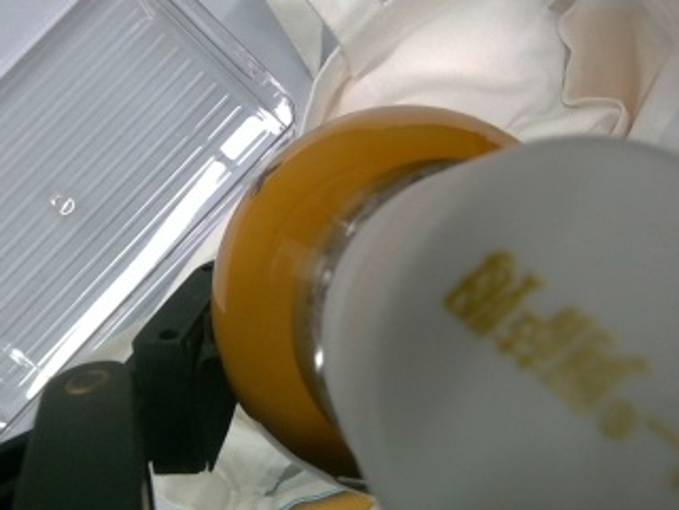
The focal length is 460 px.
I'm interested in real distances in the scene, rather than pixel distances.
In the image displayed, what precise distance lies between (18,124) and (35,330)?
124mm

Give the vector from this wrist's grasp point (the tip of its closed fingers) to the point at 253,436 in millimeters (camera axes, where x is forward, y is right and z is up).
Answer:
(137, -58, -91)

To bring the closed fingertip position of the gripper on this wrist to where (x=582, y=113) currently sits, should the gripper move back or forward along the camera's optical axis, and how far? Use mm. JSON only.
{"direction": "forward", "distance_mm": 134}

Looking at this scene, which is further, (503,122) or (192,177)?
(192,177)

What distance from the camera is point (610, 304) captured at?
0.048 meters

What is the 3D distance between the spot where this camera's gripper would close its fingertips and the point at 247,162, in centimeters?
19.8

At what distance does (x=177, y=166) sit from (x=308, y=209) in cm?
22.4

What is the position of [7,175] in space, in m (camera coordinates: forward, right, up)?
(0.274, -0.197, 0.047)

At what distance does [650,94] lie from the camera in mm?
239

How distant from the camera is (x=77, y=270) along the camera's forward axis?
0.926 ft

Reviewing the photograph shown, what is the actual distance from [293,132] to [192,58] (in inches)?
2.96

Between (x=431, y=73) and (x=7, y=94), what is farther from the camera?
(x=7, y=94)

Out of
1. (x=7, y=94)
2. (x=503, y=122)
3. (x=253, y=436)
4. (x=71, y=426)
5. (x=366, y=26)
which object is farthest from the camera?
(x=7, y=94)

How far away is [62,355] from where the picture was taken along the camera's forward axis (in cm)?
28.5

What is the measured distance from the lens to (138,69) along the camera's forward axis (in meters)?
0.277

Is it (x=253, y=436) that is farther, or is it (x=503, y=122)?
(x=253, y=436)

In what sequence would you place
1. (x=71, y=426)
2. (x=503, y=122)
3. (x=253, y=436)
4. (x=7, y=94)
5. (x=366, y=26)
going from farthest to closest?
(x=7, y=94) > (x=253, y=436) > (x=503, y=122) > (x=366, y=26) > (x=71, y=426)

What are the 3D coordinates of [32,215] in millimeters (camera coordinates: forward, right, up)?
(277, -184, 24)

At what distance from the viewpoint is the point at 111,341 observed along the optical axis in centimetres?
28.8

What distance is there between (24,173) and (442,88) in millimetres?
245

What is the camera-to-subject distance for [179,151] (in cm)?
28.3

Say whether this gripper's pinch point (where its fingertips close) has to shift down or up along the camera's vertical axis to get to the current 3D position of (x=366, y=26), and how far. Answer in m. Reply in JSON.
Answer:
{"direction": "up", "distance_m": 0.101}

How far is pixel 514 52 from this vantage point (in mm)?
238

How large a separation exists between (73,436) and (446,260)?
0.060m

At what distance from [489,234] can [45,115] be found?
0.999ft

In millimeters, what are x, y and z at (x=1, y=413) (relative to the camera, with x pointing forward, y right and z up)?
(285, -209, -98)

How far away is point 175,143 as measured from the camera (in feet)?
0.926
